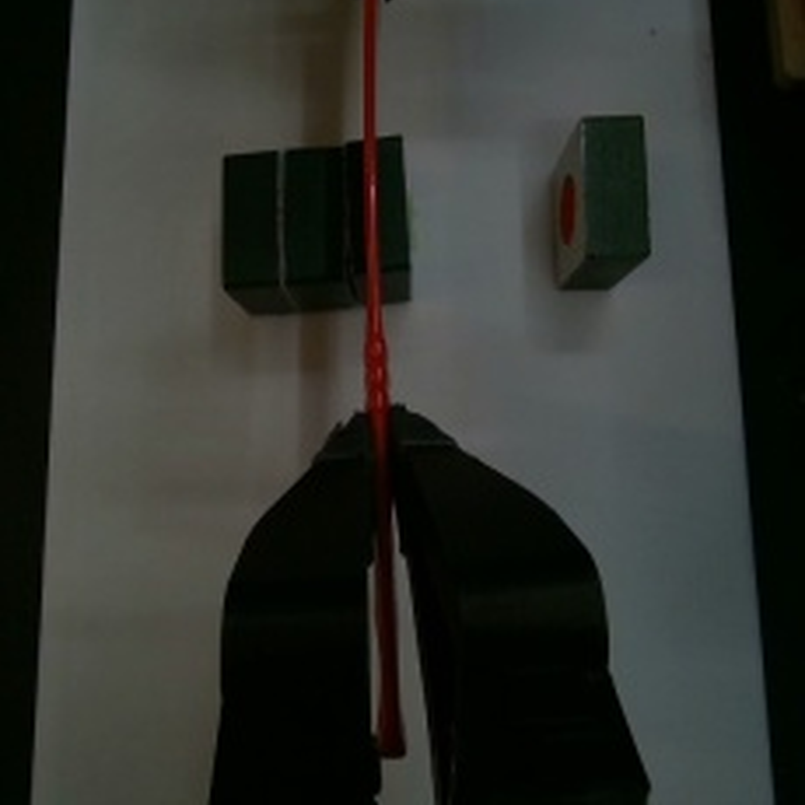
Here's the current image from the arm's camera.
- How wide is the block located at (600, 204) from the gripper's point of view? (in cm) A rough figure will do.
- 3 centimeters
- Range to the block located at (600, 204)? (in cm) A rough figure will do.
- 16 centimeters
